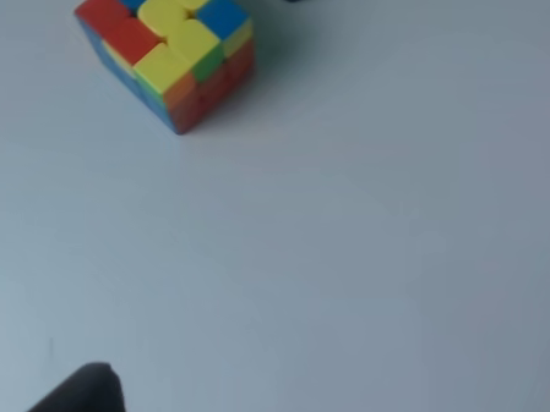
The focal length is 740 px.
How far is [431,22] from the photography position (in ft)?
1.316

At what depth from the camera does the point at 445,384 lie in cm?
35.6

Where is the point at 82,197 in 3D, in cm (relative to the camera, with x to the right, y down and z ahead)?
(-9.4, -0.4, 37.4)

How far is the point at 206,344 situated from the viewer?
357 millimetres

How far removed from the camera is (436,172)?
0.382 m

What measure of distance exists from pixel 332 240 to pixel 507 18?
158mm

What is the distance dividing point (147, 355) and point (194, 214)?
71mm

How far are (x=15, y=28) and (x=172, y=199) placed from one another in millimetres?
123

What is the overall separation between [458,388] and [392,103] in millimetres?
148

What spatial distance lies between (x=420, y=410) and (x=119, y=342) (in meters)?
0.146

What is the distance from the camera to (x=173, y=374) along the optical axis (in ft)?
1.159

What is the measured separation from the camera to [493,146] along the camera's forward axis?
1.267 ft

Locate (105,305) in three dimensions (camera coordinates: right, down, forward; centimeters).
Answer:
(-8.0, 4.7, 36.1)

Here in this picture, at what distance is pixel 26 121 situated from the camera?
383 millimetres

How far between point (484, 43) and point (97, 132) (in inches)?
8.26

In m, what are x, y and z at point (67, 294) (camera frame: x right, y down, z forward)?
(-0.098, 0.042, 0.362)

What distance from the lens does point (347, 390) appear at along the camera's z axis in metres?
0.354

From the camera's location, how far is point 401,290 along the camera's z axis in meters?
0.366
